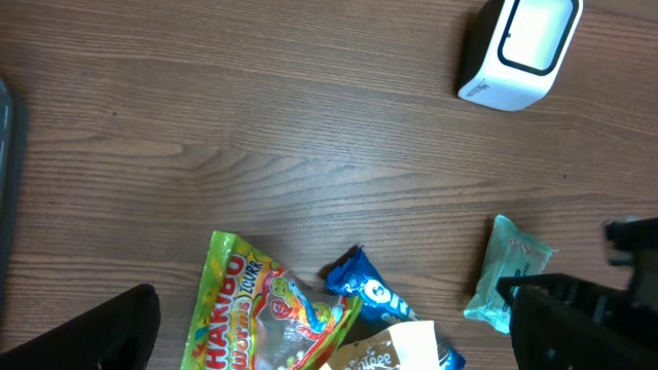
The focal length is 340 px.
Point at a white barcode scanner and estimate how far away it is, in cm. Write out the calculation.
Location: (521, 32)
Edge pixels: (471, 32), (560, 62)
Size in the image = √((560 - 471)² + (62 - 32)²) = 94 px
Actual size ≈ 10.2 cm
Distance = focal length · actual size / size in the image = 340 · 10.2 / 94 = 36.9 cm
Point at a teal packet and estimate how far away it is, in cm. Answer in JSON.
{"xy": [517, 256], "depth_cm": 38.0}
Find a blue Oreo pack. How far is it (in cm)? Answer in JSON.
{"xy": [355, 279], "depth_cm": 34.9}
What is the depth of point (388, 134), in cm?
39.6
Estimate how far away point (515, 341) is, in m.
0.087
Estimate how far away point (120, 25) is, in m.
0.347
